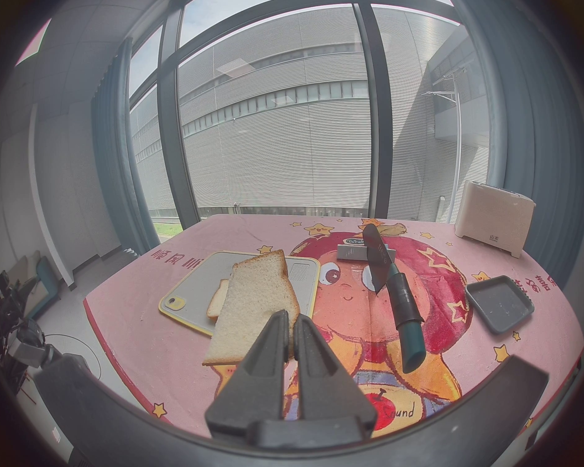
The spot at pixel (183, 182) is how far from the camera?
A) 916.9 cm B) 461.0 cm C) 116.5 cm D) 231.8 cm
C)
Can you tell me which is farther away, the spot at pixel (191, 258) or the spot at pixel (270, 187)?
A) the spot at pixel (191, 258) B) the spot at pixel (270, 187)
B)
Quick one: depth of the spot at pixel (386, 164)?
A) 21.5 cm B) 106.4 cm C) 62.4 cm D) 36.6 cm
C)
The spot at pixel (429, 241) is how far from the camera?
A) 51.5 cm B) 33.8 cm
B)
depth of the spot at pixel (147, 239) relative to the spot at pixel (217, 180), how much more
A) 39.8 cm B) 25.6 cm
B)
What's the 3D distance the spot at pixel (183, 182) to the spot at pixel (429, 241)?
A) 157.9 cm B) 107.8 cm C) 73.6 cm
A)
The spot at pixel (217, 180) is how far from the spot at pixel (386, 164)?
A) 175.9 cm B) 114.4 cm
B)
